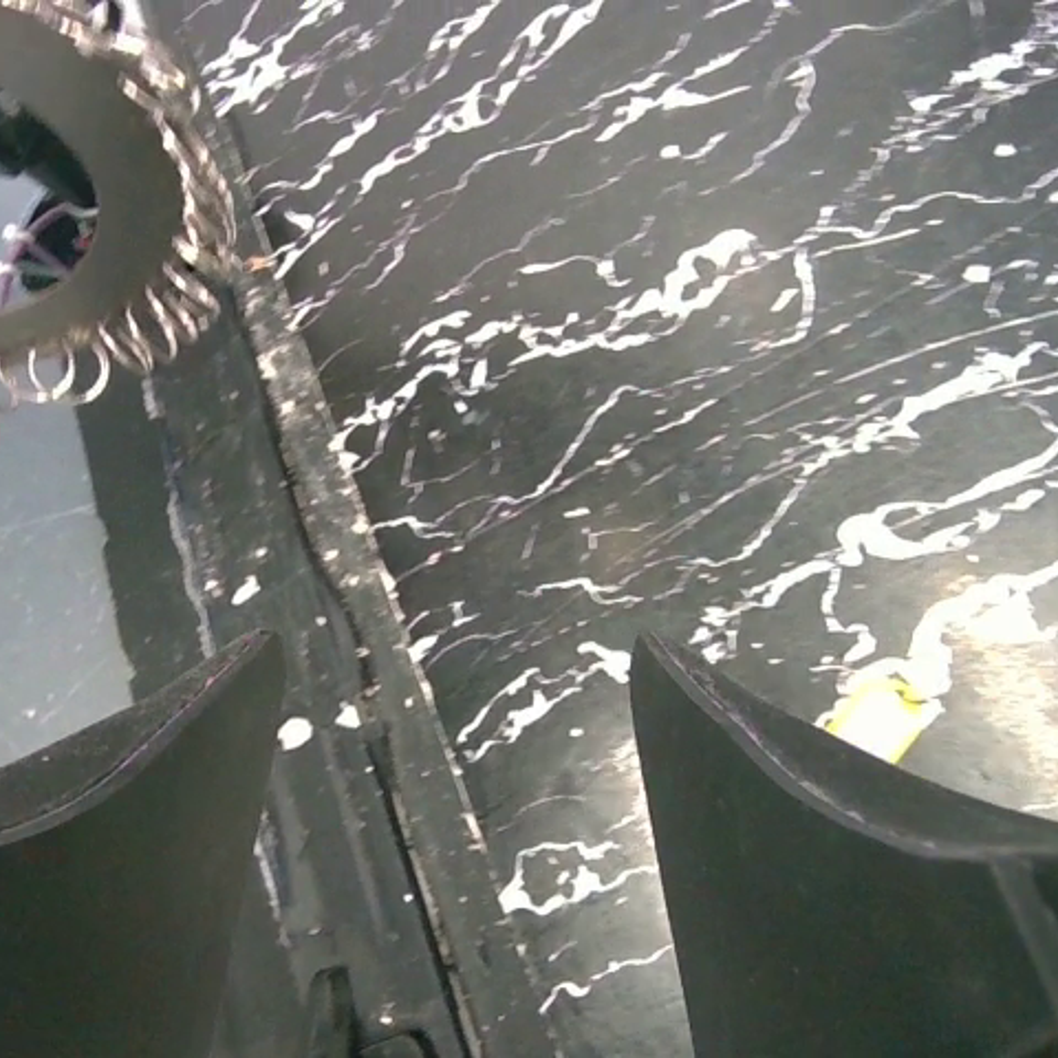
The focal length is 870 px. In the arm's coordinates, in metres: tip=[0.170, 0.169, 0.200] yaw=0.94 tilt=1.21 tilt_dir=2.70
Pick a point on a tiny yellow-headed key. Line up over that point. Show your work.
Tiny yellow-headed key: pixel (880, 715)
Where the gripper would land: (689, 736)
Offset right in the image ~ 0.064 m
Offset up in the image ~ 0.004 m
Image right, in the arm's axes = (cos(yaw), sin(yaw)) = (cos(0.94), sin(0.94)) = (0.590, 0.808)
Image up, in the arm's axes = (-sin(yaw), cos(yaw)) = (-0.808, 0.590)
Move = offset right * image right + offset up * image up = 0.064 * (0.590, 0.808) + 0.004 * (-0.808, 0.590) = (0.035, 0.054) m
Goal = tip + move = (0.170, 0.169) + (0.035, 0.054) = (0.205, 0.223) m
Length of the move = sqrt(0.035**2 + 0.054**2) = 0.064 m
Already lined up (within 0.02 m)? 0.064 >= 0.02, so no
